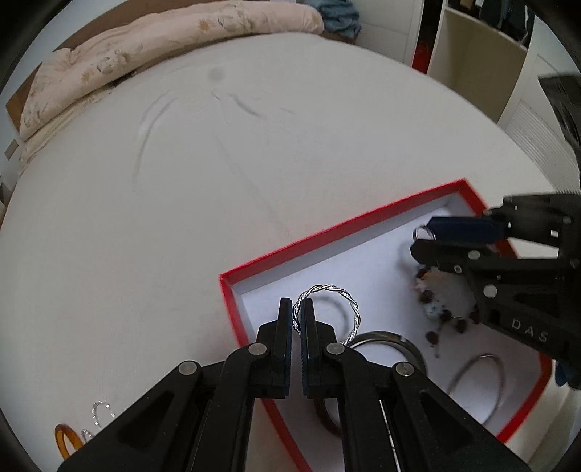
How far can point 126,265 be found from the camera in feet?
0.507

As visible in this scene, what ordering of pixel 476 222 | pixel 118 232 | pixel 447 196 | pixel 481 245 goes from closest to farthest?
pixel 481 245 → pixel 476 222 → pixel 447 196 → pixel 118 232

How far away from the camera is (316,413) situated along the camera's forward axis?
10.4 cm

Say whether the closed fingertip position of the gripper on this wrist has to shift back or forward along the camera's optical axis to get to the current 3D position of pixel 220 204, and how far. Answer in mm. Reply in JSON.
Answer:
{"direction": "forward", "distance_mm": 50}

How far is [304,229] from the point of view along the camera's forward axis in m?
0.167

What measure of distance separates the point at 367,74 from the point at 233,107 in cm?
29.6

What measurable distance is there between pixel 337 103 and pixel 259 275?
271 mm

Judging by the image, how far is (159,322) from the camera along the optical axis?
0.133 m

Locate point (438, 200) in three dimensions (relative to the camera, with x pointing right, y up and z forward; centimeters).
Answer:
(11.5, 3.6, 15.0)

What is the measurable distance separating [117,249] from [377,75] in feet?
1.760

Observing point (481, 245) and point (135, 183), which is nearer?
point (481, 245)

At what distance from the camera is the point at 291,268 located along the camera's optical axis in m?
0.135

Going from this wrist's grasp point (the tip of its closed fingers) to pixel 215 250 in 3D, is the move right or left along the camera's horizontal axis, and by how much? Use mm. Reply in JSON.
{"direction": "left", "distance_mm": 59}

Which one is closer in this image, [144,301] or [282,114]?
[144,301]

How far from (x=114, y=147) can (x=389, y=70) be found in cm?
60.1

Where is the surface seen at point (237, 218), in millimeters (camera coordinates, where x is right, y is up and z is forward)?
(-46, 22, 173)

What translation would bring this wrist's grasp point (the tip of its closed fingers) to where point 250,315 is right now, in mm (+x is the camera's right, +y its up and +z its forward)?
(-28, -9, 3)

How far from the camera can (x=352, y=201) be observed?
17.9 cm

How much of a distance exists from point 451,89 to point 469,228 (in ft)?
5.590

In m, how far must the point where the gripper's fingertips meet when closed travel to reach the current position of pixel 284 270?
0.021

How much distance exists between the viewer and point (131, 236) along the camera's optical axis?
169 millimetres

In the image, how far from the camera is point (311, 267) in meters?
0.145

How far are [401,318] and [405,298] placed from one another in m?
0.014

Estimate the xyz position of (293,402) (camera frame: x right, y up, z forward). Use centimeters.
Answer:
(-0.1, -9.2, 10.9)

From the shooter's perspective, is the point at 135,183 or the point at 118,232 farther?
the point at 135,183

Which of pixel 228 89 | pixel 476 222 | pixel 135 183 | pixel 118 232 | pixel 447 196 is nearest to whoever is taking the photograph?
pixel 476 222

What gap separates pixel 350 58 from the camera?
0.417 metres
